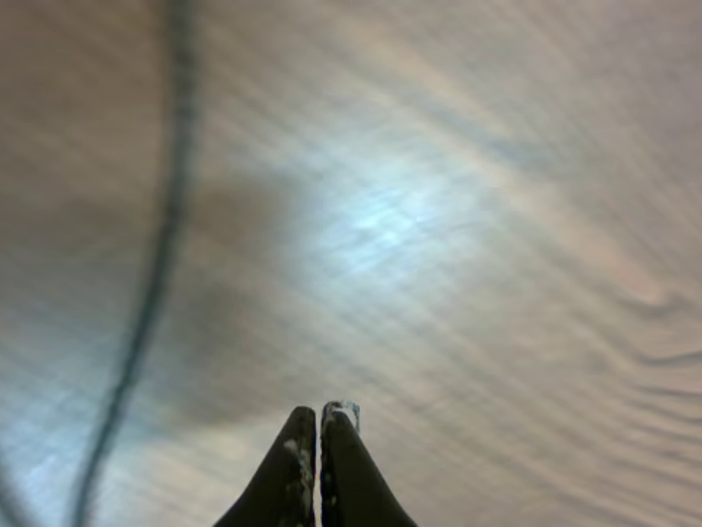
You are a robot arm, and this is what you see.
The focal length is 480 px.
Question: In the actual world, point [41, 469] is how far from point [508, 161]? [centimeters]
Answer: about 16.5 centimeters

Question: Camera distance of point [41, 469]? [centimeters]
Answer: about 13.2 centimeters

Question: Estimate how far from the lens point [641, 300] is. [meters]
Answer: about 0.172 meters

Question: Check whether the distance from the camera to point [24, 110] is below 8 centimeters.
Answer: no

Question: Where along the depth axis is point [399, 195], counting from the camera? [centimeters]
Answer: about 14.0 centimeters

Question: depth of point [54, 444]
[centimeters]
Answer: about 13.1 centimeters

